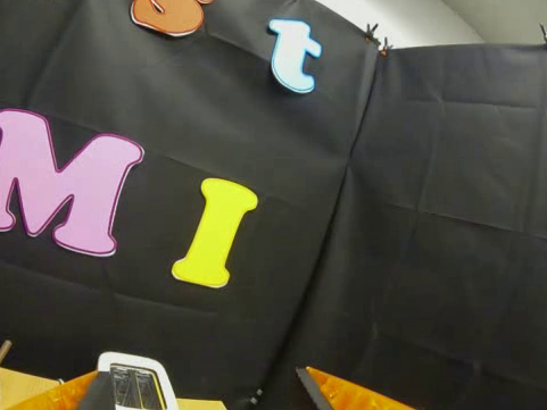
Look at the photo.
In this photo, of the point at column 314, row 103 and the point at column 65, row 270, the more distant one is the point at column 314, row 103.
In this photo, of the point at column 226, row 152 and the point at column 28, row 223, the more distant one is the point at column 226, row 152.
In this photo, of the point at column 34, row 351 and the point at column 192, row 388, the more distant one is the point at column 192, row 388.
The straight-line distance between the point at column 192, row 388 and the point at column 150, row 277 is 42.4 centimeters.
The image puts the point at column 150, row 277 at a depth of 85.5 centimeters.
